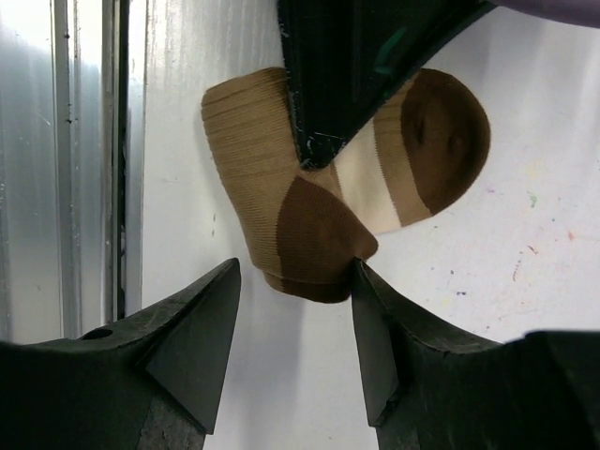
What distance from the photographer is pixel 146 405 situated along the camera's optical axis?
0.07 m

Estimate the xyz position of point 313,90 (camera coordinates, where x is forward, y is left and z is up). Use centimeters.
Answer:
(13.6, -0.2, 4.9)

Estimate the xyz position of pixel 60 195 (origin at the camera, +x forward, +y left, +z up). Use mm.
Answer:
(164, 111, 12)

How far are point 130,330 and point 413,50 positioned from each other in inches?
4.84

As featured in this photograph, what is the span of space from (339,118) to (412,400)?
0.11 meters

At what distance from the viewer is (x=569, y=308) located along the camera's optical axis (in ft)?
0.79

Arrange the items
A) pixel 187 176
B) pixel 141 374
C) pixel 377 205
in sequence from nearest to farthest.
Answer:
1. pixel 141 374
2. pixel 187 176
3. pixel 377 205

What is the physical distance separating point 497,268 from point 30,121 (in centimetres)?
25.2

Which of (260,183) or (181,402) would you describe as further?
(260,183)

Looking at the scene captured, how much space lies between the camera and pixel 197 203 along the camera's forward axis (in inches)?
7.03

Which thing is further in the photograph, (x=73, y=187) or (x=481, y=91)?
(x=481, y=91)

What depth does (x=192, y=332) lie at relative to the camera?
0.09m

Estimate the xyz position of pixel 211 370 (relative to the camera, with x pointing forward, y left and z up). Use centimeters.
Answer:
(10.8, 2.8, -4.3)

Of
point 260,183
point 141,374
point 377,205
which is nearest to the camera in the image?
point 141,374

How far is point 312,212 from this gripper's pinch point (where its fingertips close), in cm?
2.4

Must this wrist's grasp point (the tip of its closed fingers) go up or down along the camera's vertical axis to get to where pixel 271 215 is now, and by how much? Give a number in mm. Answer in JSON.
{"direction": "up", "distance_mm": 22}

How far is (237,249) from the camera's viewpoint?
18.8 centimetres

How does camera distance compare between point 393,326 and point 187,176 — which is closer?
point 393,326

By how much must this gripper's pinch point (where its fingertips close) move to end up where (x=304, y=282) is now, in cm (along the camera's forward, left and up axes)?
(0.6, -0.4, -0.7)

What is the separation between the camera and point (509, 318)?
0.23m

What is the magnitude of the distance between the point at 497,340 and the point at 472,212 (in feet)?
0.30

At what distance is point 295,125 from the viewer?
145 millimetres

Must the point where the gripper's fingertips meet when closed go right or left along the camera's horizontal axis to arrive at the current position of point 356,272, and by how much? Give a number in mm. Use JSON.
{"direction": "right", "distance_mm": 23}

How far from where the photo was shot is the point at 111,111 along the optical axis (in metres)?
0.16

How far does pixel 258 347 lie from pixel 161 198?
0.312 ft

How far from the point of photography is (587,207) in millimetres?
224

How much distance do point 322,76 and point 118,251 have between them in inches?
4.93
